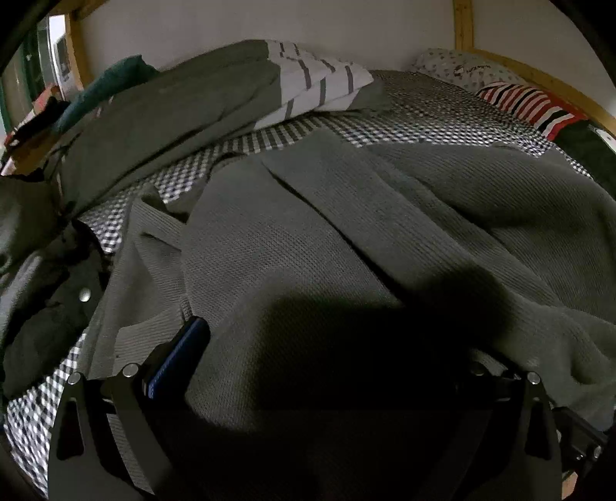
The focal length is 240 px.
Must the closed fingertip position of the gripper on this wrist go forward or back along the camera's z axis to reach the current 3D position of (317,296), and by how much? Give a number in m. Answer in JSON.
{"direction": "back", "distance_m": 0.048}

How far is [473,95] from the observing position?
50.9 cm

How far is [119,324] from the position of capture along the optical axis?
11.6 cm

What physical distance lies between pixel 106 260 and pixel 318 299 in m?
0.220

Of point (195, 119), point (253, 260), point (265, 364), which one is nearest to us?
point (265, 364)

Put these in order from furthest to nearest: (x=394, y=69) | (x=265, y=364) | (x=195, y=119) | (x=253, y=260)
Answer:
(x=394, y=69), (x=195, y=119), (x=253, y=260), (x=265, y=364)

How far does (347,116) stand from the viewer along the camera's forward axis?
350 mm

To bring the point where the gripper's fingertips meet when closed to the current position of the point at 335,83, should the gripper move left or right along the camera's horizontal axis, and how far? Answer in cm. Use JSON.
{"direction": "right", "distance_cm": 5.4}

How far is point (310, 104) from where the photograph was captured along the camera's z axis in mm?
346

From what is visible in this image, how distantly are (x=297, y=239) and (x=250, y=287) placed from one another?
0.026 metres

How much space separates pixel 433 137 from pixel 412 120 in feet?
0.263

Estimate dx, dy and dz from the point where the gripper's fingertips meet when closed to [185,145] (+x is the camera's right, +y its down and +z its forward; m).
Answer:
(-0.191, -0.214, 0.183)

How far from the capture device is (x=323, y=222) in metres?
0.097

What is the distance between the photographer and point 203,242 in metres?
0.108

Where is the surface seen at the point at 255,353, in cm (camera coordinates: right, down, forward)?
(-1.7, 3.3, 7.5)

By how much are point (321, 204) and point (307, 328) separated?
53 mm

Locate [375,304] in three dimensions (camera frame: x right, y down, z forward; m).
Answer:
(0.025, 0.017, 0.082)

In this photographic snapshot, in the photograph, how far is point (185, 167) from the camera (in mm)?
293

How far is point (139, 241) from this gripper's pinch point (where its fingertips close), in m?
0.127

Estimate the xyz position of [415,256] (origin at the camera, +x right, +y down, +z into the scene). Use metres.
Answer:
(0.040, -0.001, 0.080)

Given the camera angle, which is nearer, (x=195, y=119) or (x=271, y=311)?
(x=271, y=311)

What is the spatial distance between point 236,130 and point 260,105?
57 millimetres

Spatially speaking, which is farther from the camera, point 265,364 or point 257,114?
point 257,114

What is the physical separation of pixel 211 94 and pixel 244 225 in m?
0.364

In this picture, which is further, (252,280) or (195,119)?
(195,119)

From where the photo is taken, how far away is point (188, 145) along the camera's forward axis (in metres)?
0.314

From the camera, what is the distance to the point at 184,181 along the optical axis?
0.859 feet
